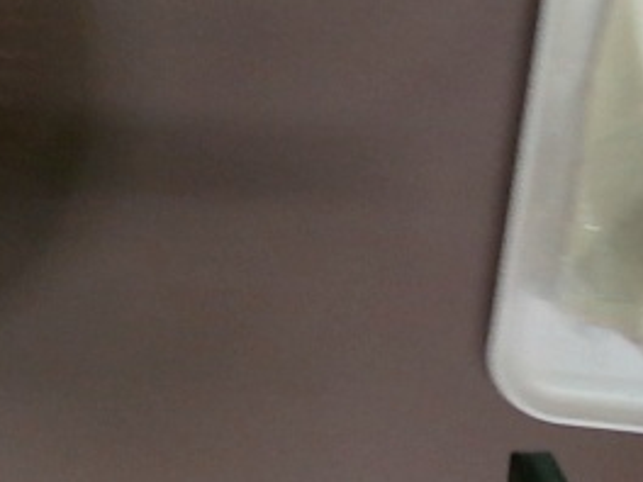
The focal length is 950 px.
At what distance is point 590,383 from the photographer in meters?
0.394

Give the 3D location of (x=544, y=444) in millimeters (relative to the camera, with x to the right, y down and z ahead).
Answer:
(96, 86, 411)

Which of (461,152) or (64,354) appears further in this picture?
(64,354)

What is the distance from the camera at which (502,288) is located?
1.241 ft

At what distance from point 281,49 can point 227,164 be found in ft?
0.172

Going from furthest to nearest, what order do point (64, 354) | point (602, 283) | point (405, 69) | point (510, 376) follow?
point (64, 354)
point (510, 376)
point (602, 283)
point (405, 69)

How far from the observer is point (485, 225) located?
37.1 centimetres

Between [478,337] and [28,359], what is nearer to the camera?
[478,337]

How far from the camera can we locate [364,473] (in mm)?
431

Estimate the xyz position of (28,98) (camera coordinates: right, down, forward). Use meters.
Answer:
(-0.115, -0.056, 0.372)

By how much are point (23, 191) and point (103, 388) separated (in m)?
0.097

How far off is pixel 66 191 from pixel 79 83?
4.7 cm

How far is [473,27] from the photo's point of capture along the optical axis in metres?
0.337

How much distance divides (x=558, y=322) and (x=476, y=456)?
7.6 cm

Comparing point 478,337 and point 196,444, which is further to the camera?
point 196,444

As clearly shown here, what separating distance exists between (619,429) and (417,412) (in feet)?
0.277

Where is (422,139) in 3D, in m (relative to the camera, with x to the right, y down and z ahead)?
(0.039, -0.039, 0.359)

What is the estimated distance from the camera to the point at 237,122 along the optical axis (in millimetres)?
366

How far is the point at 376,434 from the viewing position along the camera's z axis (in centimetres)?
42.1

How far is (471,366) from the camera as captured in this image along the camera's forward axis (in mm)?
400

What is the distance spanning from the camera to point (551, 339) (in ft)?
1.270

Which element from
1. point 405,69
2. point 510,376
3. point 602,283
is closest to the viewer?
point 405,69

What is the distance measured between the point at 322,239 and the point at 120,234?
0.275 ft
